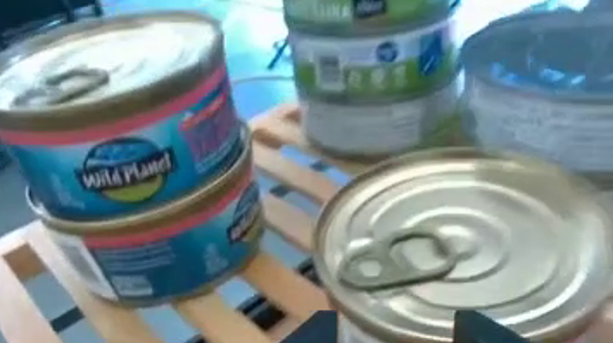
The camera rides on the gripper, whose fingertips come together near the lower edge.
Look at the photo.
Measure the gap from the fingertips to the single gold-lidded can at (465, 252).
About 5.0 cm

